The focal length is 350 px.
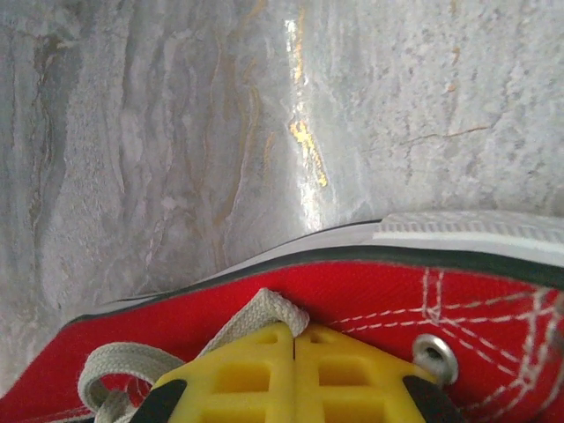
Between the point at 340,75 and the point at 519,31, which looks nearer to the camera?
the point at 519,31

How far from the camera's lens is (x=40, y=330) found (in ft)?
0.80

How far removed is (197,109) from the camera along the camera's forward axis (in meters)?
0.13

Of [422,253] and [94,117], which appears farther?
[94,117]

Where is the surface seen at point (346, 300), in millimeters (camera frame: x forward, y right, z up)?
(75, 13, -19)

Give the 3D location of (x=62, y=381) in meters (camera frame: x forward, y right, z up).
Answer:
(0.124, -0.081, -0.061)

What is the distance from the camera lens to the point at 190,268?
14.6 centimetres

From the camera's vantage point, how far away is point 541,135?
0.247 feet

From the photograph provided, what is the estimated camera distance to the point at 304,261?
0.08m

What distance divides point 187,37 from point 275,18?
1.59 inches

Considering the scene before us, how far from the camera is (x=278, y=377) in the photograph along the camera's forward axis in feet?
0.21

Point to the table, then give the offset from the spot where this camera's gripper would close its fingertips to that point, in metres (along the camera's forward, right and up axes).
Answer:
(177,132), offset (0.046, -0.045, 0.067)

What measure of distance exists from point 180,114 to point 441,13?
97 millimetres

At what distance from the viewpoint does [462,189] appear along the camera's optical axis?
8.5 centimetres

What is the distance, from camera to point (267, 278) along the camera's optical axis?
86mm

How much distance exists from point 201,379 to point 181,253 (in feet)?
0.29

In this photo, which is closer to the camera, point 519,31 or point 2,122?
point 519,31

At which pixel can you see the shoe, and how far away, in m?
(370, 292), 0.072 m

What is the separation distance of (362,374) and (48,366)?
0.12 metres
